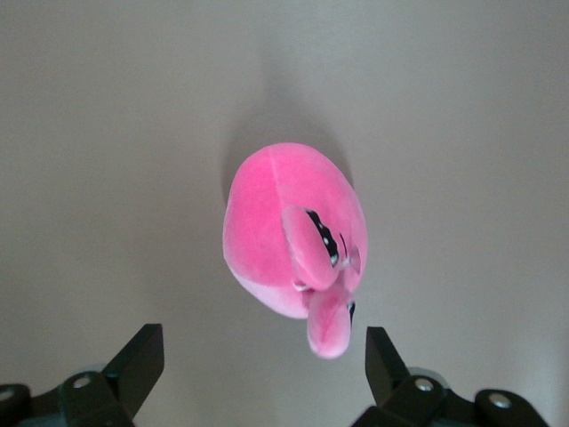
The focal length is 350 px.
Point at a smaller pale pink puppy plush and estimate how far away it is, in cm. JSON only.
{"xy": [295, 235], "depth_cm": 23.4}
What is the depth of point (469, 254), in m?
0.438
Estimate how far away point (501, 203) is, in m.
0.416
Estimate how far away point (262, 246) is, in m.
0.275
